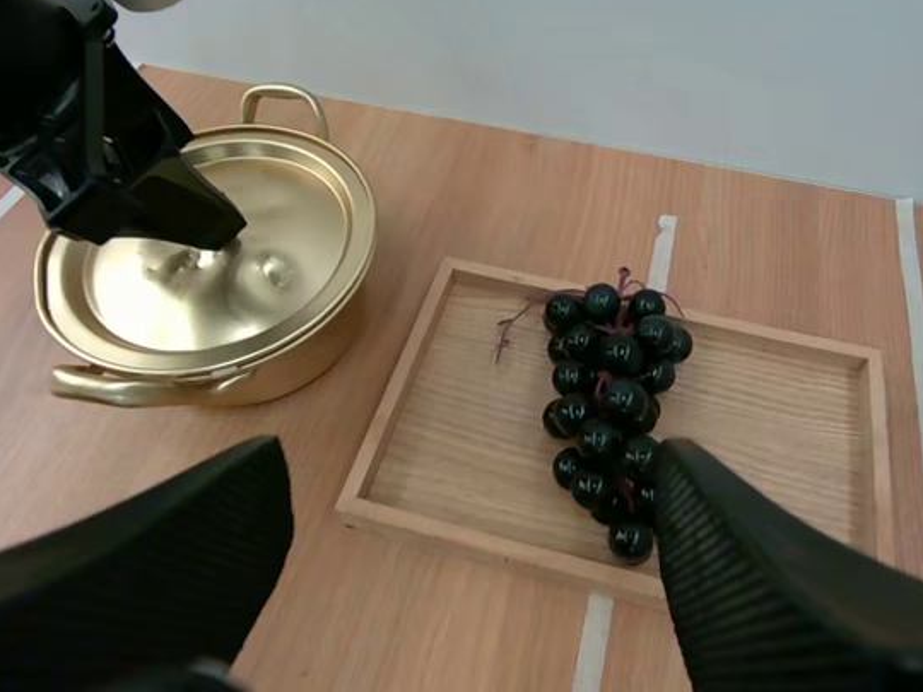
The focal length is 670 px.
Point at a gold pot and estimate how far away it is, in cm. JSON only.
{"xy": [241, 323], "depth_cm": 31.6}
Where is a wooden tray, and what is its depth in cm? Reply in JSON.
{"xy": [450, 470], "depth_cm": 34.1}
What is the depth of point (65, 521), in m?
0.330
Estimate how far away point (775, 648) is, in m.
0.068
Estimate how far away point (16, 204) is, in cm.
45.3
